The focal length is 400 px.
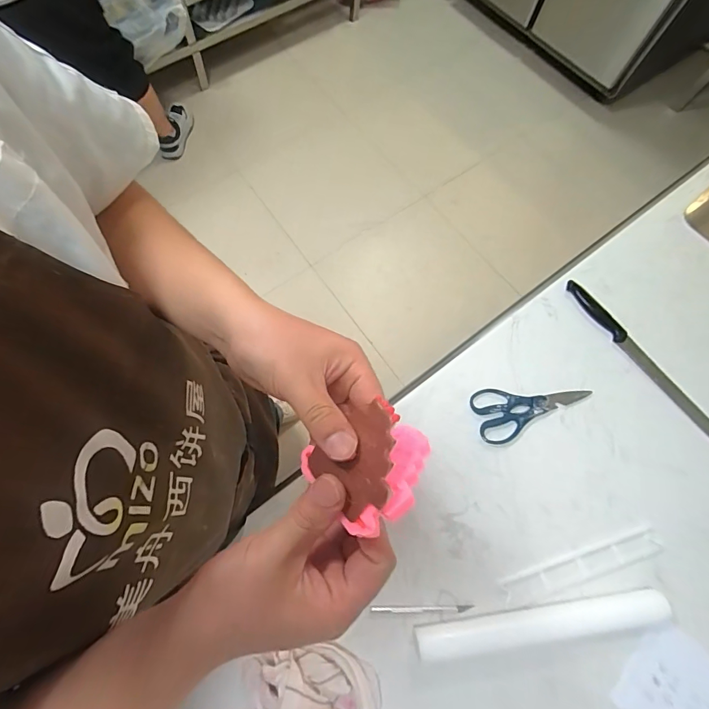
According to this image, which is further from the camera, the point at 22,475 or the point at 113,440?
the point at 113,440

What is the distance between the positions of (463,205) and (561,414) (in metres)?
1.322

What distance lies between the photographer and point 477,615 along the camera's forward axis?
1.919 ft

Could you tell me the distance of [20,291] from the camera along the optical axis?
18.5cm

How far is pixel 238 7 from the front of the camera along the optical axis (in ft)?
6.252

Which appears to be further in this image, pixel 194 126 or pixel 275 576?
pixel 194 126

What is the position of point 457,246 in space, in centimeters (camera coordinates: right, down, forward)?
(42.7, -46.7, 170.1)

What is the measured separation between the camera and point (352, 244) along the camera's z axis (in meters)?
1.771

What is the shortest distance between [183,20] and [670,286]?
6.880 feet

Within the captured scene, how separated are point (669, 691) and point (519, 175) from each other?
5.700 ft

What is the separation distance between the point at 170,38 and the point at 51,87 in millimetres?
2049

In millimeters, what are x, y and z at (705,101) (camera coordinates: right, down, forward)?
(1713, -1254, 1993)

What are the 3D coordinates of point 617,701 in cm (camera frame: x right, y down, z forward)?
(32.9, 43.3, 58.5)

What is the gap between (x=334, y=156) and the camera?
1859 millimetres

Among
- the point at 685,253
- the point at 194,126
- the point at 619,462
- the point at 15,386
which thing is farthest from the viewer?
the point at 194,126

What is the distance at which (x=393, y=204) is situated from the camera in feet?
5.743

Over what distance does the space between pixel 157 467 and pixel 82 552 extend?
69mm

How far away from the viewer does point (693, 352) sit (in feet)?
2.314

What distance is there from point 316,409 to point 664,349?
2.296 ft

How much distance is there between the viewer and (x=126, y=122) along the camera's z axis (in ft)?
0.885

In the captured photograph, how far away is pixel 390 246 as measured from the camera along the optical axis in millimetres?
1744

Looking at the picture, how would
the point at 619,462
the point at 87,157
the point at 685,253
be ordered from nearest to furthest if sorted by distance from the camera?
the point at 87,157 < the point at 619,462 < the point at 685,253

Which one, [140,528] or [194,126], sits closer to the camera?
[140,528]
